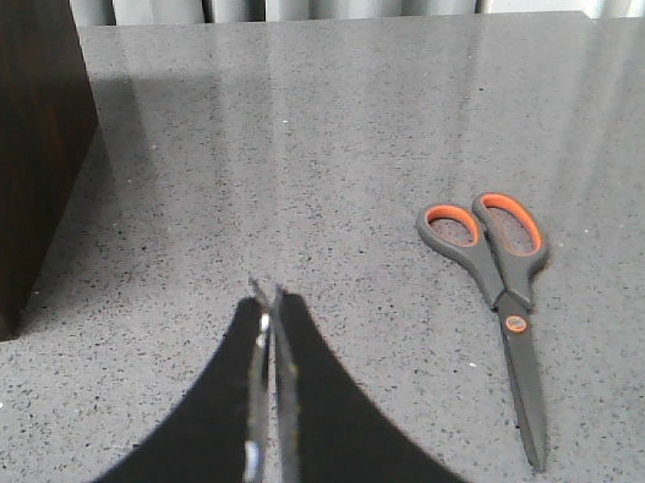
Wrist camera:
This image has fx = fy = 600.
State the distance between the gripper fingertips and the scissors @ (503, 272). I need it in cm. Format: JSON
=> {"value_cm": 28.4}
